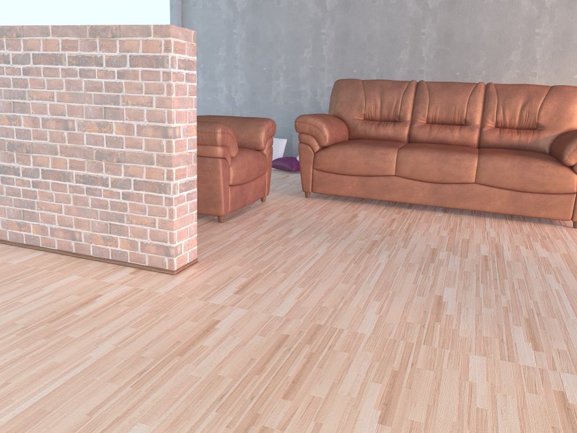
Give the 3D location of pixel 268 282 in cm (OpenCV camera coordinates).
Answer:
(-9, 29, 220)

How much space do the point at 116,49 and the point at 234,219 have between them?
1.42 m

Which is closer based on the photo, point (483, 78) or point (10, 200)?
point (10, 200)

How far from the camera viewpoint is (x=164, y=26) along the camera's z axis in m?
2.00

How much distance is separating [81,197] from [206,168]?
86 cm

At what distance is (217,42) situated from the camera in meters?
5.83

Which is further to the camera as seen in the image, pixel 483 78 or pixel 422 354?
pixel 483 78

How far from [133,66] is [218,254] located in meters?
0.98

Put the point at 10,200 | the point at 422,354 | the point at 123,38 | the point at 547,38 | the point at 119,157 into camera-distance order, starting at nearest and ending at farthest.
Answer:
1. the point at 422,354
2. the point at 123,38
3. the point at 119,157
4. the point at 10,200
5. the point at 547,38

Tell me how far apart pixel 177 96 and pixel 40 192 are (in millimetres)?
888

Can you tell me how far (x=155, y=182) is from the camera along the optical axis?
85.5 inches

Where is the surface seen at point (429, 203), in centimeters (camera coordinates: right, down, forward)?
(104, -9, 366)

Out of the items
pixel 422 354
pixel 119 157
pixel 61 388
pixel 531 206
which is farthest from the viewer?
pixel 531 206

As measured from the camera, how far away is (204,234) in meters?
2.88

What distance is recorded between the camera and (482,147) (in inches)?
159

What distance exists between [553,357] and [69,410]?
58.4 inches

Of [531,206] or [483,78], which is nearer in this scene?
[531,206]

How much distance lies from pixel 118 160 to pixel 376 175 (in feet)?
6.85

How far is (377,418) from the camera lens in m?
1.30

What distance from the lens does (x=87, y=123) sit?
2.23m

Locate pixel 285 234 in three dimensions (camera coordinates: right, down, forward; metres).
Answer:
(-0.02, 0.11, 2.95)

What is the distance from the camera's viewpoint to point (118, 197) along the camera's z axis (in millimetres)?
2257

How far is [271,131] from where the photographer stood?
3672mm
